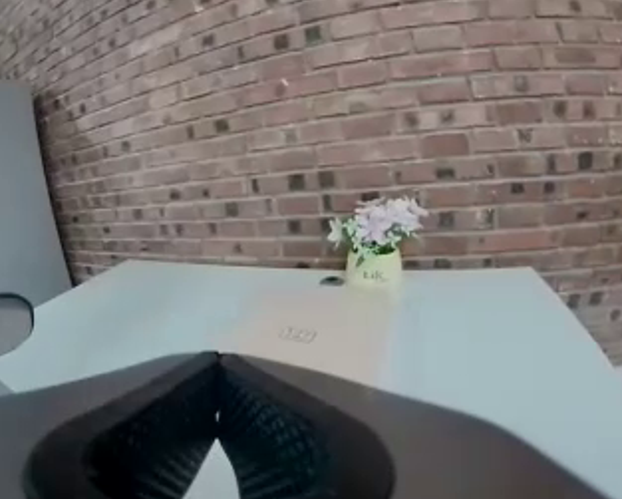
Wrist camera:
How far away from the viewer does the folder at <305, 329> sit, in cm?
Approximately 45.9 cm.
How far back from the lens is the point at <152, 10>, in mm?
Approximately 612 mm.
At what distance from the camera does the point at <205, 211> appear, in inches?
Approximately 32.2 in.
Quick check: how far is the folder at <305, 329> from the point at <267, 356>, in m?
Approximately 0.079 m.
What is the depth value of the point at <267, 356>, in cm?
Approximately 40.2 cm.
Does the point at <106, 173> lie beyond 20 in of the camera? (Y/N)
Y.
